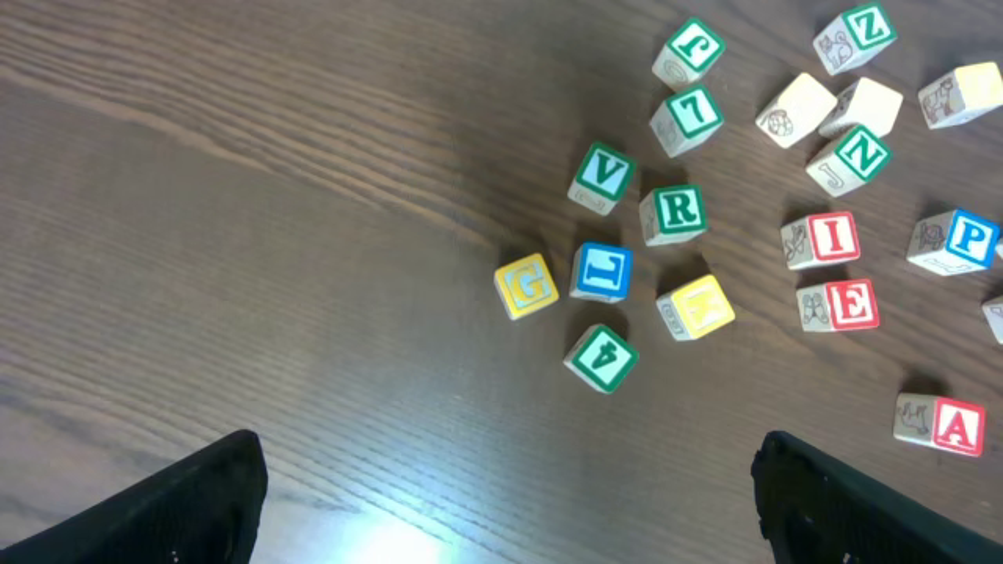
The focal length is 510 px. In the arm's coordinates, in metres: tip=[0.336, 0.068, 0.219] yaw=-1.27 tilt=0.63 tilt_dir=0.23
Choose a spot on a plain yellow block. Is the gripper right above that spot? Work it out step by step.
Plain yellow block: pixel (524, 282)
Spot straight below the gripper: (483, 400)
Gap right in the picture: about 0.023 m
Gap up in the picture: about 0.069 m
Picture right, in the arm's axes = (cos(yaw), sin(yaw)) = (cos(-1.27), sin(-1.27)) = (0.296, -0.955)
Picture up, in the arm's axes = (-sin(yaw), cos(yaw)) = (0.955, 0.296)
Move = gap right * picture right + gap up * picture up = 0.023 * (0.296, -0.955) + 0.069 * (0.955, 0.296) = (0.073, -0.002) m
Target = tip + move = (0.336, 0.068) + (0.073, -0.002) = (0.409, 0.066) m
Length of the move = sqrt(0.073^2 + (-0.002)^2) = 0.073 m
Lined up (within 0.02 m)? 0.073 >= 0.02, so no
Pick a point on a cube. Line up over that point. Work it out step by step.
Cube: pixel (601, 359)
Spot straight below the gripper: (483, 400)
Gap right in the picture: about 0.067 m
Gap up in the picture: about 0.025 m
Picture right, in the arm's axes = (cos(yaw), sin(yaw)) = (cos(-1.27), sin(-1.27)) = (0.296, -0.955)
Picture up, in the arm's axes = (-sin(yaw), cos(yaw)) = (0.955, 0.296)
Move = gap right * picture right + gap up * picture up = 0.067 * (0.296, -0.955) + 0.025 * (0.955, 0.296) = (0.044, -0.057) m
Target = tip + move = (0.336, 0.068) + (0.044, -0.057) = (0.380, 0.011) m
Length of the move = sqrt(0.044^2 + (-0.057)^2) = 0.072 m
Lined up already (within 0.02 m)? 0.072 >= 0.02, so no
